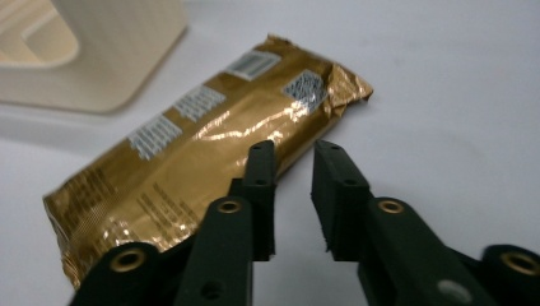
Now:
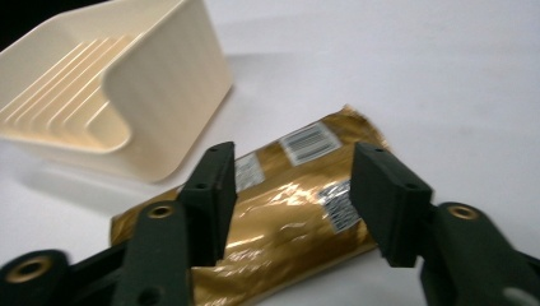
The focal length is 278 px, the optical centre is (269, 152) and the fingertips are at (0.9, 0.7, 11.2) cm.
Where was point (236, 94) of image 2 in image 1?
[190, 34]
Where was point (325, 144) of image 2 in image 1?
[266, 60]
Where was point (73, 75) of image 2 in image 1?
out of view
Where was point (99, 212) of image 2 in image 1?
[42, 146]
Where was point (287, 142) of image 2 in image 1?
[232, 68]
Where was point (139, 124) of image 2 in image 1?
[88, 38]
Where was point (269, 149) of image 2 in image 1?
[218, 78]
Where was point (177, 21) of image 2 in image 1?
out of view
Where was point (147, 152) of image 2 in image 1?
[96, 73]
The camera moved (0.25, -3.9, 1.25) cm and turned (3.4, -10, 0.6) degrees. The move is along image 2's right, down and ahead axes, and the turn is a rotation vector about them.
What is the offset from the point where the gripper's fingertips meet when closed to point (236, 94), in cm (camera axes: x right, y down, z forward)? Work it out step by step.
Match in image 1: (190, 34)
Lens distortion: small
Without the rotation = (190, 34) rotated by (-3.4, 10, -0.6) degrees = (241, 57)
Parallax in y = 57 - 94 = -37 px
Pixels from centre = 57 - 152 = -95 px
Depth = (focal length * move down - pixels from centre * move ahead) / parallax = (278 * (-3.9) - (-95) * 1.25) / (-37) = (-1084.2 - (-118.75)) / (-37) = -965.45 / (-37) = 26.1 cm
Right of the camera = (x - centre x) * depth / focal length = (236 - 269) * 26.1 / 278 = -3.1 cm
Down from the camera = (y - centre y) * depth / focal length = (94 - 152) * 26.1 / 278 = -5.4 cm
From the fingertips = (right, down, depth) - fingertips = (-3.1, -5.4, 26.1) - (0.9, 0.7, 11.2) = (-4.0, -6.1, 14.9) cm
Between the fingers? no
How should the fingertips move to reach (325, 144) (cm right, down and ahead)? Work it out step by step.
Match in image 1: (266, 60)
Lens distortion: small
Without the rotation = (266, 60) rotated by (-3.4, 10, -0.6) degrees = (314, 77)
Parallax in y = 77 - 144 = -67 px
Pixels from centre = 77 - 152 = -75 px
Depth = (focal length * move down - pixels from centre * move ahead) / parallax = (278 * (-3.9) - (-75) * 1.25) / (-67) = (-1084.2 - (-93.75)) / (-67) = -990.45 / (-67) = 14.8 cm
Right of the camera = (x - centre x) * depth / focal length = (325 - 269) * 14.8 / 278 = 3.0 cm
Down from the camera = (y - centre y) * depth / focal length = (144 - 152) * 14.8 / 278 = -0.4 cm
From the fingertips = (right, down, depth) - fingertips = (3.0, -0.4, 14.8) - (0.9, 0.7, 11.2) = (2.1, -1.1, 3.6) cm
Between the fingers? no
